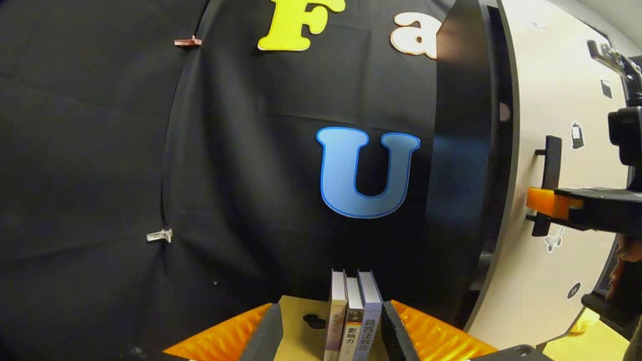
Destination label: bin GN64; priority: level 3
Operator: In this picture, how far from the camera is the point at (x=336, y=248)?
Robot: approximately 0.816 m
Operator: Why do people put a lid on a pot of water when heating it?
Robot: A lid traps heat and steam, so the water boils sooner.
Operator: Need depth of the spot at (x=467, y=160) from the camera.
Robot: approximately 0.414 m
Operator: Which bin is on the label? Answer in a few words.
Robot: Bin GN64
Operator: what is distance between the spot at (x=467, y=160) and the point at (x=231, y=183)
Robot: approximately 0.669 m
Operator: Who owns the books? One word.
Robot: Unknown
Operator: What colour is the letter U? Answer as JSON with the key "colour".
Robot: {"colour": "blue"}
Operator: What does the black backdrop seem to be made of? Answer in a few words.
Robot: Some kind of fabric
